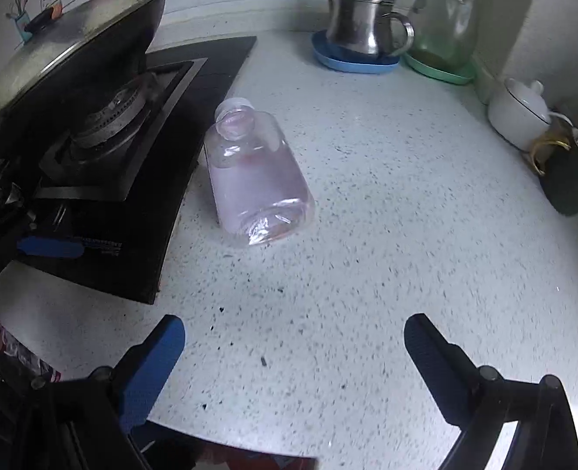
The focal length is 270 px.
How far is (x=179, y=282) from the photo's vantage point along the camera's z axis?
20.8 centimetres

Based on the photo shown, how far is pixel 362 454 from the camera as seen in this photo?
136 millimetres

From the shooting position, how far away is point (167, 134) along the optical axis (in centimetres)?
27.4

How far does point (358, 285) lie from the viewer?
20.6 centimetres

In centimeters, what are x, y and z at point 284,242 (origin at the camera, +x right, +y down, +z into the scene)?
(-0.4, 0.6, 22.2)

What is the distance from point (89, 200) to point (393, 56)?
0.45 meters

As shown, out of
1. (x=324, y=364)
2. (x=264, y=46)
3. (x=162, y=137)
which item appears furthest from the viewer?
(x=264, y=46)

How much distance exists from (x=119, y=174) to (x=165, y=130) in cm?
7.8

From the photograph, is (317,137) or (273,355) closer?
(273,355)

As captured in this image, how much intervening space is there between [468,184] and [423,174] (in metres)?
0.06

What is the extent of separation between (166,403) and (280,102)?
1.140 feet

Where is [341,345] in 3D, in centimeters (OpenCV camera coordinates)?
(4.0, 8.5, 18.5)

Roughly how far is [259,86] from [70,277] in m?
0.33

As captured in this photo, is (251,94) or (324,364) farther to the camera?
(251,94)

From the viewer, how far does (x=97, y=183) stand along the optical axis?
248 millimetres

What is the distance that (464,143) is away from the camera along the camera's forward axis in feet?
0.88

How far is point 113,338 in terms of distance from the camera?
0.18 metres

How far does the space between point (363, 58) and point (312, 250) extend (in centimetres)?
29.6

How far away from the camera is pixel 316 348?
0.609 ft

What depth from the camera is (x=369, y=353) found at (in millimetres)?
180

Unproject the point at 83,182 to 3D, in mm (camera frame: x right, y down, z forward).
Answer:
(-260, -66, 252)

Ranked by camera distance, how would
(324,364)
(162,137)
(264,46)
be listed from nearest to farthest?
1. (324,364)
2. (162,137)
3. (264,46)

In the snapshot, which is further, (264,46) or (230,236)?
(264,46)
